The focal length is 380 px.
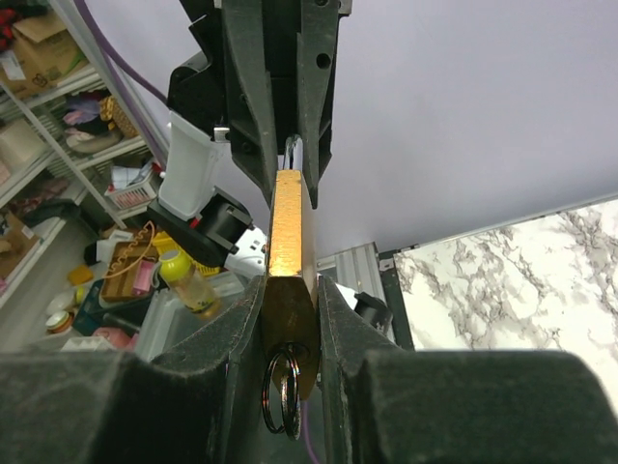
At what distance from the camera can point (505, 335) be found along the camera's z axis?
59.8 centimetres

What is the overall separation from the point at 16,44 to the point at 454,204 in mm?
2003

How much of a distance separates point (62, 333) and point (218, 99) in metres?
2.21

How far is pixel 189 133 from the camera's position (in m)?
0.38

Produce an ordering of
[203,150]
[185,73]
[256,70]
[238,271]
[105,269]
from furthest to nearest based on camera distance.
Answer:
1. [105,269]
2. [238,271]
3. [203,150]
4. [185,73]
5. [256,70]

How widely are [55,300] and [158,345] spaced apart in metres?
1.83

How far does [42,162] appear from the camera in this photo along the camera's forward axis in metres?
2.10

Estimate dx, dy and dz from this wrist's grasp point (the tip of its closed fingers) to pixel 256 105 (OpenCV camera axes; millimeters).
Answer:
(-23, -86, 47)

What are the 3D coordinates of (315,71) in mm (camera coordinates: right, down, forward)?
(2, -87, 203)

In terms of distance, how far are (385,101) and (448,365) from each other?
677 millimetres

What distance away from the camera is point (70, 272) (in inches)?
95.89

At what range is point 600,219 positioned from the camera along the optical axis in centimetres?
69.6

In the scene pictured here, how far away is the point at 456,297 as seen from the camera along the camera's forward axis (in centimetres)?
68.3

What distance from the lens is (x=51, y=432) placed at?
0.03 m

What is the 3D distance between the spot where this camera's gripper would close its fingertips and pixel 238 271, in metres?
0.41

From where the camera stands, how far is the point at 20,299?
6.895 ft

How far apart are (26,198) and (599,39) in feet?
8.70

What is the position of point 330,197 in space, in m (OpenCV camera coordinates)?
(0.039, -0.075, 0.781)

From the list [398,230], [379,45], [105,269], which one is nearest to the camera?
[379,45]

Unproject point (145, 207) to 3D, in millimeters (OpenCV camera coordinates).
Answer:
(-1009, -162, 2292)

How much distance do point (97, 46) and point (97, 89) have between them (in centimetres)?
164.6

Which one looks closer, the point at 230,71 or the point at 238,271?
the point at 230,71

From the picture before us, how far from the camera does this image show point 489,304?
25.53 inches

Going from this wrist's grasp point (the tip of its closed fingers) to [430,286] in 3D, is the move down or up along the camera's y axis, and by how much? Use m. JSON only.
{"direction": "down", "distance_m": 0.080}

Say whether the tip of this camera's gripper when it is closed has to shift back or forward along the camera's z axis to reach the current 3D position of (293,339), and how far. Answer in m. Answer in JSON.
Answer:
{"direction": "back", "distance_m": 0.064}

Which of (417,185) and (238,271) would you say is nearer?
(238,271)

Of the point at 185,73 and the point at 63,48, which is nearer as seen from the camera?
the point at 185,73
